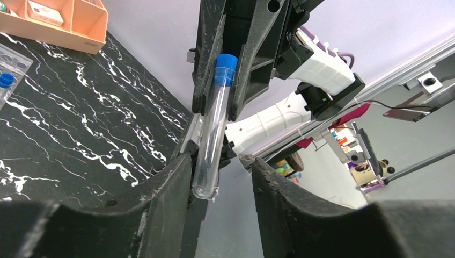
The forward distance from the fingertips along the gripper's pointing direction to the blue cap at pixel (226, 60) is 1.5 inches.
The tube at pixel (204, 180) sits 1.0 inches from the gripper's fingertips.
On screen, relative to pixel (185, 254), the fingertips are higher.
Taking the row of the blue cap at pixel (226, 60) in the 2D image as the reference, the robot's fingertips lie below it.
